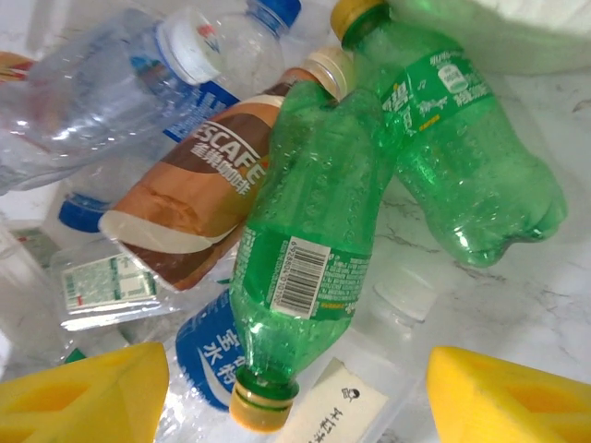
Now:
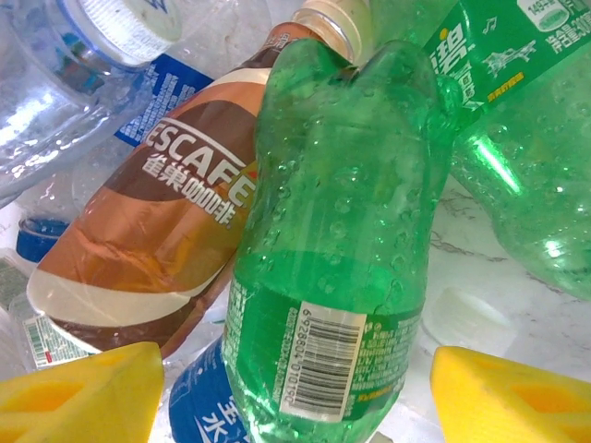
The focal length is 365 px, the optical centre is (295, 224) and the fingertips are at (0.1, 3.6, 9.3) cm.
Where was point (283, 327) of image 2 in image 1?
[278, 252]
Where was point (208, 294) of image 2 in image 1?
[223, 245]
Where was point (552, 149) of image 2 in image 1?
[457, 163]
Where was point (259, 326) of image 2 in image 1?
[261, 253]
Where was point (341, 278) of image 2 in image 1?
[317, 224]
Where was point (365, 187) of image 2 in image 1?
[336, 170]
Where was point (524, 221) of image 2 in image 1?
[442, 211]
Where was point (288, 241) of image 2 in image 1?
[286, 200]
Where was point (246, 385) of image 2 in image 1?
[248, 294]
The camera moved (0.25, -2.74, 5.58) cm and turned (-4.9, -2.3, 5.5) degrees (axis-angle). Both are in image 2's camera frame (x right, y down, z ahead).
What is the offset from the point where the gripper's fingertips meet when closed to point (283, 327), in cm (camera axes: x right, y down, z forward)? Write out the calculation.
Match in image 1: (278, 252)
Lens distortion: small
Corrected for the turn = (278, 252) rotated by (4.9, 2.3, -5.5) degrees = (294, 222)
Parallax in y = 222 - 327 = -105 px
Pixels from centre = 222 - 224 = -2 px
Depth = (focal length · move down - pixels from centre · move ahead) / parallax = (365 · (-2.74) - (-2) · 5.58) / (-105) = (-1000.1 - (-11.16)) / (-105) = -988.94 / (-105) = 9.4 cm
Right of the camera = (x - centre x) · depth / focal length = (283 - 295) · 9.4 / 365 = -0.3 cm
Down from the camera = (y - centre y) · depth / focal length = (327 - 224) · 9.4 / 365 = 2.7 cm
Offset = (right, down, depth) - fingertips = (-0.3, 2.7, 9.4) - (0.1, 3.6, 9.3) = (-0.4, -0.9, 0.1) cm
If I closed now, would that point be between the fingertips? yes
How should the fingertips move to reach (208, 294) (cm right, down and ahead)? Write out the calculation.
Match in image 1: (223, 245)
Lens distortion: small
Corrected for the turn = (223, 245) rotated by (4.9, 2.3, -5.5) degrees = (239, 220)
Parallax in y = 220 - 294 = -74 px
Pixels from centre = 220 - 224 = -4 px
Depth = (focal length · move down - pixels from centre · move ahead) / parallax = (365 · (-2.74) - (-4) · 5.58) / (-74) = (-1000.1 - (-22.32)) / (-74) = -977.78 / (-74) = 13.2 cm
Right of the camera = (x - centre x) · depth / focal length = (208 - 295) · 13.2 / 365 = -3.1 cm
Down from the camera = (y - centre y) · depth / focal length = (294 - 224) · 13.2 / 365 = 2.5 cm
Offset = (right, down, depth) - fingertips = (-3.1, 2.5, 13.2) - (0.1, 3.6, 9.3) = (-3.2, -1.1, 3.9) cm
If I closed now, would that point be between the fingertips? no
